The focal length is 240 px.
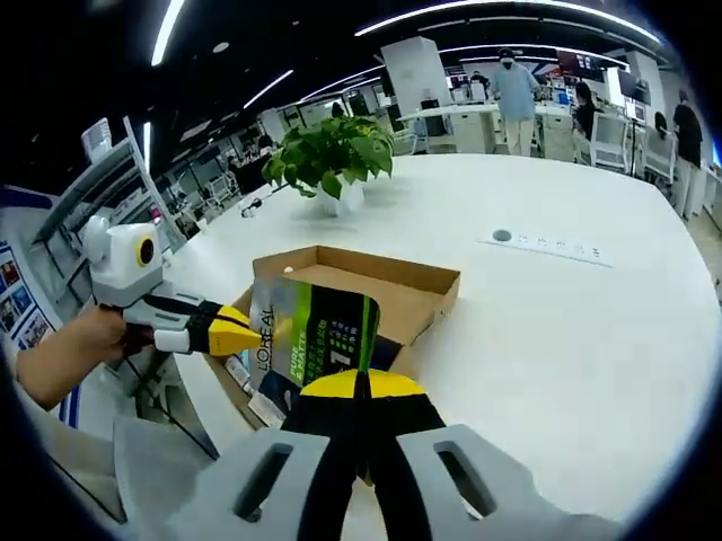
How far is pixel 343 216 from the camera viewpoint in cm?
68.9

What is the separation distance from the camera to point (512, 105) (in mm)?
1618

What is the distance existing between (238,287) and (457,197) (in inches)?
24.79

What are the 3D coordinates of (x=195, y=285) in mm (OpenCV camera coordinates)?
(-589, 69, 690)

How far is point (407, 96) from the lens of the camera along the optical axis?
433.9cm

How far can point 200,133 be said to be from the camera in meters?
4.427

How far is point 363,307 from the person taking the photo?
125 mm

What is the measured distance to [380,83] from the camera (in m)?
4.638

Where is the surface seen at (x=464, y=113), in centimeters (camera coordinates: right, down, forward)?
(124.3, -187.4, 227.8)

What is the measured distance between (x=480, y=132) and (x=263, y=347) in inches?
124.11

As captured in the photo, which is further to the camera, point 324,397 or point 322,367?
point 322,367

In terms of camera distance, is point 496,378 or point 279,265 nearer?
point 496,378

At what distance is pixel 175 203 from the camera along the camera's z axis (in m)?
4.470

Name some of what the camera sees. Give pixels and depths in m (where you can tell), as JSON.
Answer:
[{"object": "flat socket strip", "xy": [542, 244], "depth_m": 0.358}, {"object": "shoe box", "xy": [372, 276], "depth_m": 0.412}, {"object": "potted plant", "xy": [327, 152], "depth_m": 0.547}, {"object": "pouch", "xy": [316, 338], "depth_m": 0.148}, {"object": "big white table", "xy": [564, 338]}]

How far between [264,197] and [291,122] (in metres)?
5.584

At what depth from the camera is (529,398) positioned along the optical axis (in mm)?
190

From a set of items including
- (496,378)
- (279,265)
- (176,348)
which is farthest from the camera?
(279,265)

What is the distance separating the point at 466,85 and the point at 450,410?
579.7 cm
